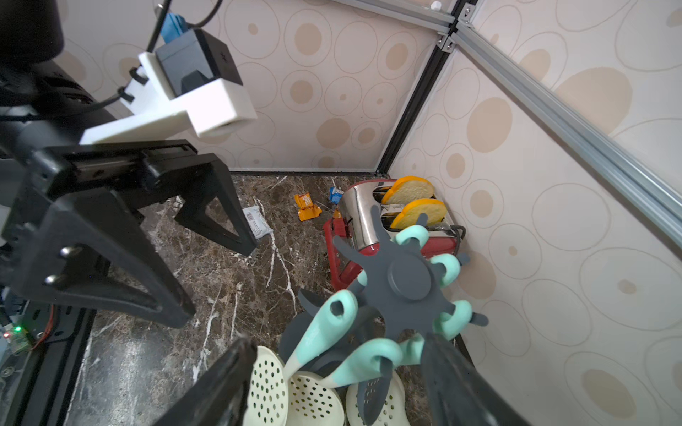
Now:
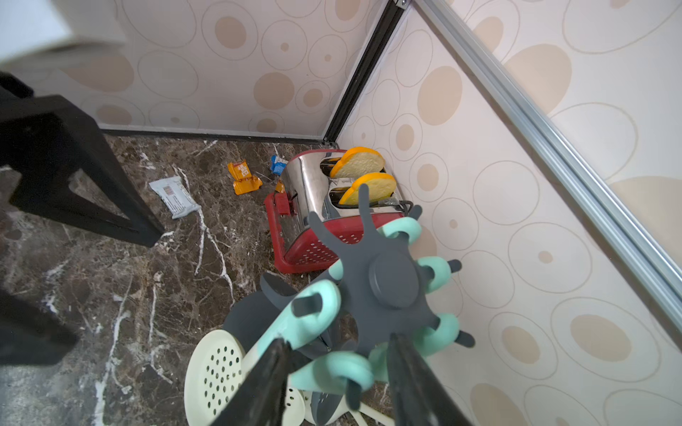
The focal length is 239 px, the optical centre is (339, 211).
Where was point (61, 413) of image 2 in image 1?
[170, 386]
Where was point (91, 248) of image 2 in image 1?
[196, 260]
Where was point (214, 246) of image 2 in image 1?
[281, 264]
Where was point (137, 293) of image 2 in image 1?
[224, 298]
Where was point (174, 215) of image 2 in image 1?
[255, 236]
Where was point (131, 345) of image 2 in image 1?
[218, 340]
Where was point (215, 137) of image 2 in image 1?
[284, 174]
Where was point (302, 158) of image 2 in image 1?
[356, 187]
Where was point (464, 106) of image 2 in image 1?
[515, 133]
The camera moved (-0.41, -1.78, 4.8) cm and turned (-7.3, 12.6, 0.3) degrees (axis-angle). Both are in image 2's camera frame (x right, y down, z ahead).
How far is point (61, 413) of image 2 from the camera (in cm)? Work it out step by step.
Match in image 1: (170, 386)
Lens distortion: small, but non-square pixels can throw off triangulation
Estimated depth ~ 30.2 cm
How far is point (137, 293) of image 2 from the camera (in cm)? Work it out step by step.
Match in image 1: (224, 298)
Lens distortion: small
Corrected for the turn = (224, 298) rotated by (7.3, -12.6, -0.3) degrees = (157, 275)
Shift in x = 157 - 137 = 20 px
Pixels from centre = 157 - 339 = -182 px
Depth = (focal length * move right - pixels from centre * move ahead) / shift = (239 * (-0.41) - (-182) * 4.8) / 20 = (-97.99 - (-873.6)) / 20 = 775.61 / 20 = 38.8 cm
